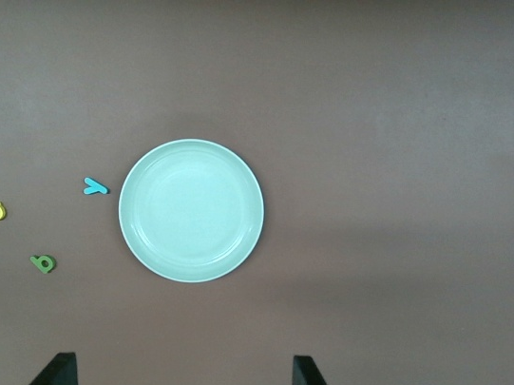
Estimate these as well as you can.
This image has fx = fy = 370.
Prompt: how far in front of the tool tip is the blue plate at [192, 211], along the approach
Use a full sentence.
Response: Measured along the approach axis, the fingertips are short of the blue plate at [192, 211] by 36.7cm.

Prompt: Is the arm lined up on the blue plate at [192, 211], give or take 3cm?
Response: no

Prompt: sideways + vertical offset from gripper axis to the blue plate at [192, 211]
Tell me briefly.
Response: It's 1.4cm left and 4.3cm up in the gripper's frame.

